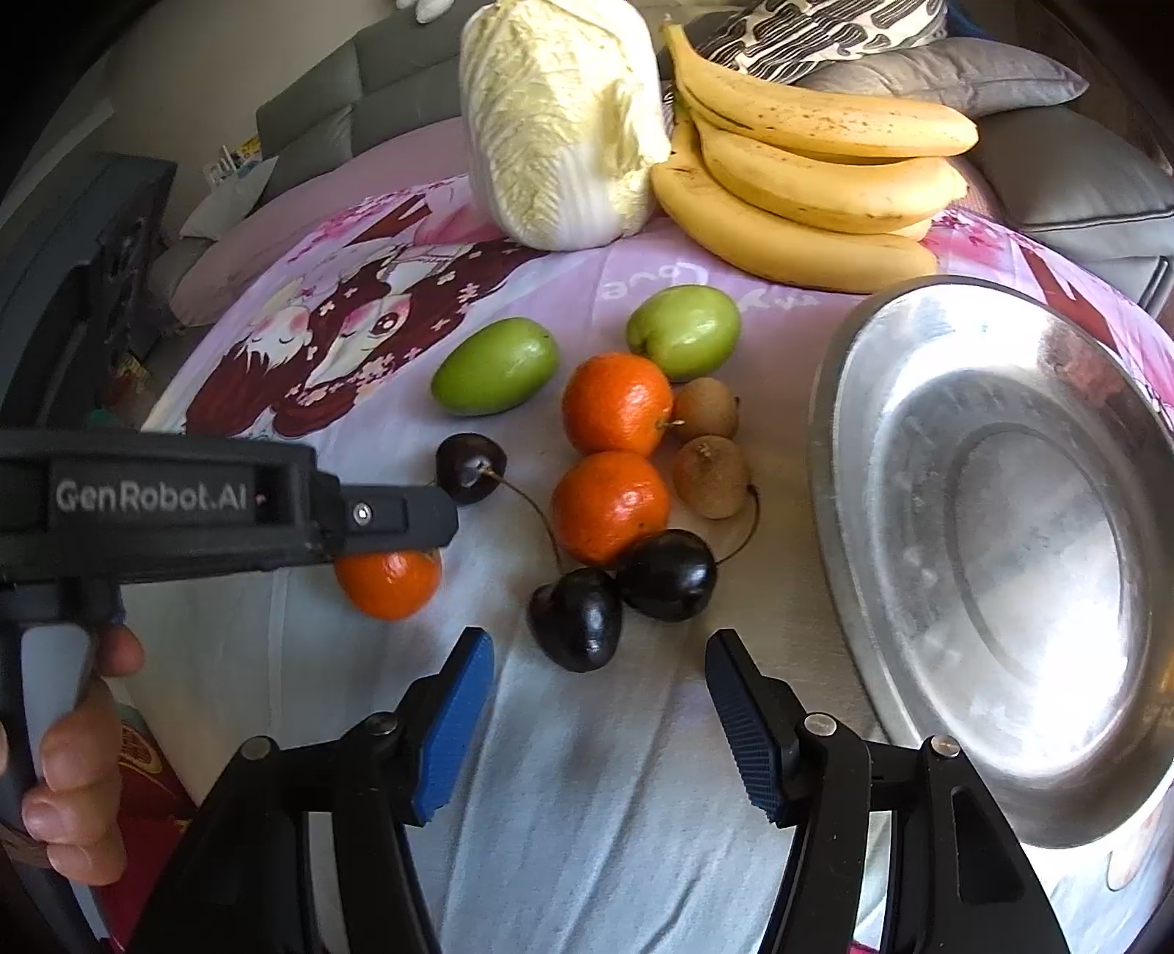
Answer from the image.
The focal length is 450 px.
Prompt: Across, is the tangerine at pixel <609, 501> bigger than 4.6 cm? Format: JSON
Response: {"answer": false}

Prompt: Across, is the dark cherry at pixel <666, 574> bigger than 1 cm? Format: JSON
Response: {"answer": true}

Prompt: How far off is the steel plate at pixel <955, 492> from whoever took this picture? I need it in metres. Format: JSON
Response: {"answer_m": 0.126}

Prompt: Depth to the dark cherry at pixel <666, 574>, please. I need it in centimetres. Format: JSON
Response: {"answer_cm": 11.8}

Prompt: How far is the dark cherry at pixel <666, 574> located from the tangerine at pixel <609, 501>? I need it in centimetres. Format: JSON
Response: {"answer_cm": 2.6}

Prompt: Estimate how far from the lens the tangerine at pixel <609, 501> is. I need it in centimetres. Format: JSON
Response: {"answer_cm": 12.6}

